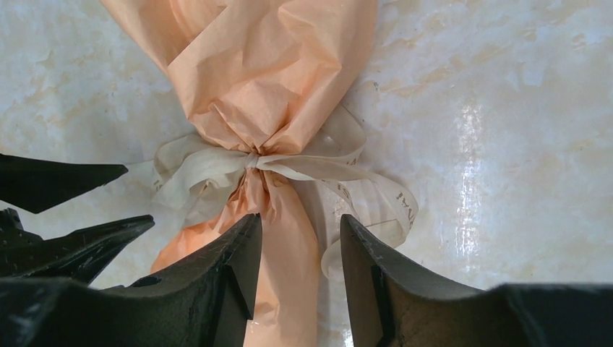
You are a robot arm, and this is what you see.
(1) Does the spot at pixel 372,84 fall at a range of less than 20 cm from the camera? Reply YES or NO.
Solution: NO
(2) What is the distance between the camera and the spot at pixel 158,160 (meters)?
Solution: Approximately 0.305 m
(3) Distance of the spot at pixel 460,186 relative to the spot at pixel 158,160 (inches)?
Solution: Approximately 10.7 in
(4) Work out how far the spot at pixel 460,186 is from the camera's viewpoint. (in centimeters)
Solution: Approximately 23.8 cm
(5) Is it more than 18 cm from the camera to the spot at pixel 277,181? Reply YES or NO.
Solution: YES
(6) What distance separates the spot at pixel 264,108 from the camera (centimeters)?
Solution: Approximately 21.6 cm
